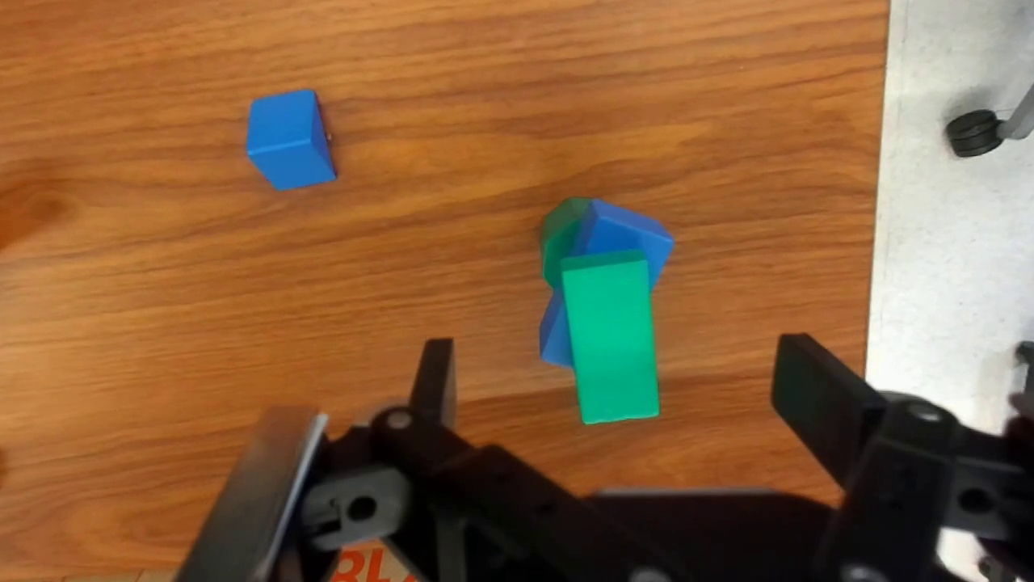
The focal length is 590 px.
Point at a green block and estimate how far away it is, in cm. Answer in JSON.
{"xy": [604, 277], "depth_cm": 20.1}
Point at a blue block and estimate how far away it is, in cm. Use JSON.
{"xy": [288, 152], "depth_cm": 25.3}
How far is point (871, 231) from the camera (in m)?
0.281
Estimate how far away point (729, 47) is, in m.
0.256
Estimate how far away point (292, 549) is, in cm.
8.5
